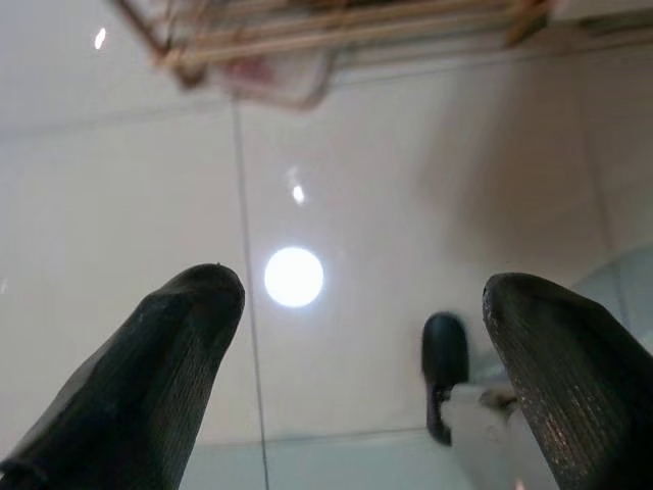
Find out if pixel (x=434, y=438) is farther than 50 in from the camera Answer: No.
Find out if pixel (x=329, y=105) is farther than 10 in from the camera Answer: Yes.
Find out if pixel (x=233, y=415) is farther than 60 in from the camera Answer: No.
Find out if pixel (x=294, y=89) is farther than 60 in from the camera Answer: No.
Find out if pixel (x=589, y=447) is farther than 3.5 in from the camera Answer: No.
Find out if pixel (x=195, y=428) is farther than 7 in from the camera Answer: No.
